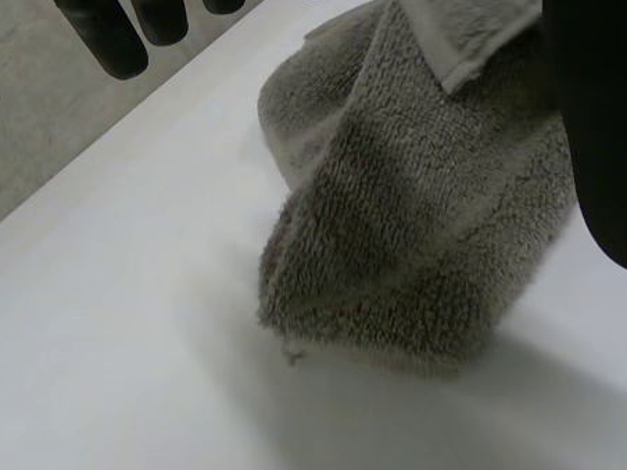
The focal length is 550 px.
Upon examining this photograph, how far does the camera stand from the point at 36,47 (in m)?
0.593

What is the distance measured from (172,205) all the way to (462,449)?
321 mm

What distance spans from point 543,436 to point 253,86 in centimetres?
43.5

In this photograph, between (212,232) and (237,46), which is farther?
(237,46)

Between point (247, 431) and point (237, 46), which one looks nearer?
point (247, 431)

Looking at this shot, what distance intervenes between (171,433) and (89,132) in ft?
1.435

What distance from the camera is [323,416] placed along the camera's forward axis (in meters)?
0.300

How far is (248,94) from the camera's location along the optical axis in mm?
558

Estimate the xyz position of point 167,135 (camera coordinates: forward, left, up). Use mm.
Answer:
(574, 155, 106)

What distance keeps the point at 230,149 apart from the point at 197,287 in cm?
15.9

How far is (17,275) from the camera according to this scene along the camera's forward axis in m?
0.507

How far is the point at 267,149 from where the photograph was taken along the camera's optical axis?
480 mm

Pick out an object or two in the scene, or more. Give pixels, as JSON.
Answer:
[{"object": "folded towel", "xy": [422, 211]}]

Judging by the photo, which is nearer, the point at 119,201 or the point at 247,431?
the point at 247,431

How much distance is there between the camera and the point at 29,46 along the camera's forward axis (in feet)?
1.930

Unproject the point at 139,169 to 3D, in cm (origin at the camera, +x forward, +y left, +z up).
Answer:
(54.7, 17.5, 6.6)

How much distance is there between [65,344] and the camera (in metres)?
0.414

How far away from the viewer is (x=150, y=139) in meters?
0.582
